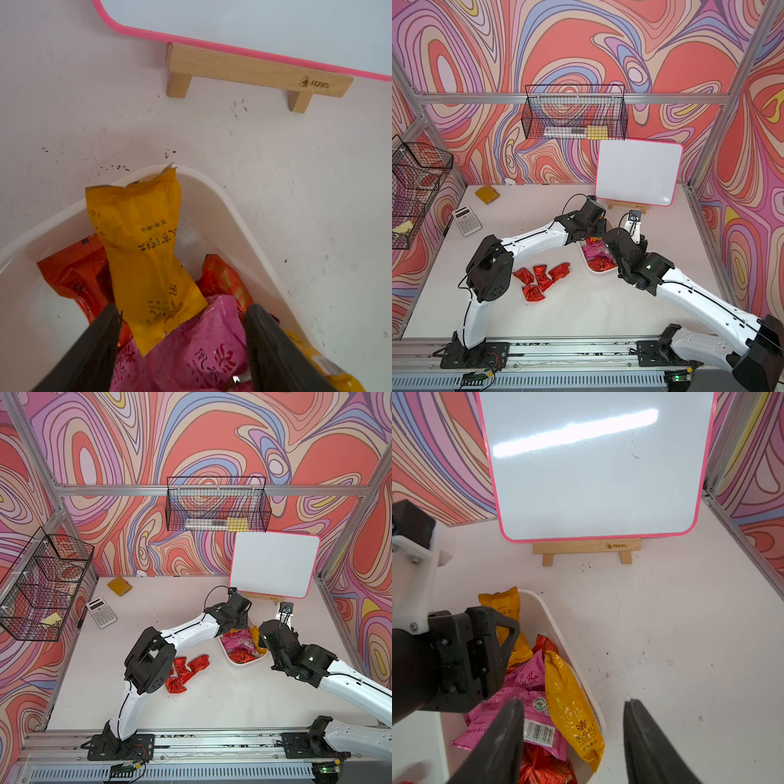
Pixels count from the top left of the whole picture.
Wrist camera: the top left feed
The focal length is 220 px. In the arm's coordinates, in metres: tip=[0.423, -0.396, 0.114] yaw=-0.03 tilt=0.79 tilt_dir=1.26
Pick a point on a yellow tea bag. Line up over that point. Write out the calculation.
Yellow tea bag: pixel (142, 258)
Spot straight below the gripper: (164, 302)
Gap right in the image ~ -0.015 m
Gap up in the image ~ 0.023 m
Image right, in the arm's axes = (cos(yaw), sin(yaw)) = (cos(-0.03), sin(-0.03)) = (1.000, -0.030)
Image up, in the arm's axes = (-sin(yaw), cos(yaw)) = (0.030, 1.000)
Move = gap right * image right + gap up * image up = -0.015 * (1.000, -0.030) + 0.023 * (0.030, 1.000) = (-0.014, 0.023) m
Goal = tip + move = (0.423, -0.396) + (-0.014, 0.023) = (0.409, -0.373) m
Distance to move = sqrt((-0.014)**2 + 0.023**2) = 0.027 m
Lined up already (within 0.02 m)? 0.027 >= 0.02, so no
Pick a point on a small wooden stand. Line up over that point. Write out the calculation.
Small wooden stand: pixel (258, 73)
Spot straight below the gripper: (164, 302)
Gap right in the image ~ 0.083 m
Gap up in the image ~ 0.176 m
Image right, in the arm's axes = (cos(yaw), sin(yaw)) = (cos(-0.03), sin(-0.03)) = (1.000, -0.030)
Image up, in the arm's axes = (-sin(yaw), cos(yaw)) = (0.030, 1.000)
Move = gap right * image right + gap up * image up = 0.083 * (1.000, -0.030) + 0.176 * (0.030, 1.000) = (0.088, 0.174) m
Goal = tip + move = (0.423, -0.396) + (0.088, 0.174) = (0.511, -0.222) m
Distance to move = sqrt(0.088**2 + 0.174**2) = 0.195 m
Lined up already (within 0.02 m)? 0.195 >= 0.02, so no
